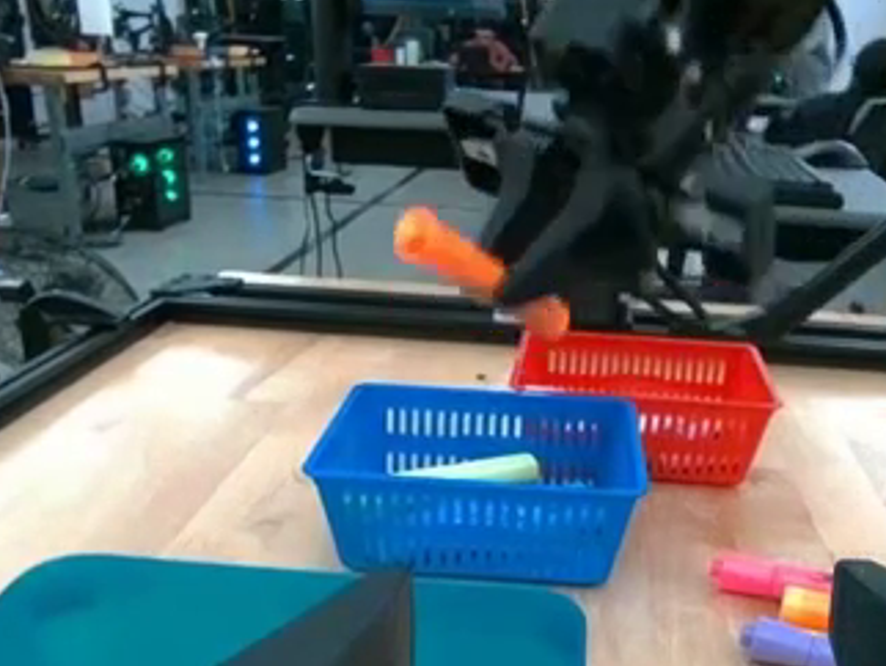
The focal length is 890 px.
> Side offset from my fingertips to the orange marker near (436, 249)?
Just about 0.050 metres left.
> Is the neon-pink plastic marker near (749, 576) beyond where the jaws end up after a 0.47 metres advance along their pointing direction?
No.
> Operator check: the teal bin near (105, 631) left or right of TCP?
Left, judging by the image.
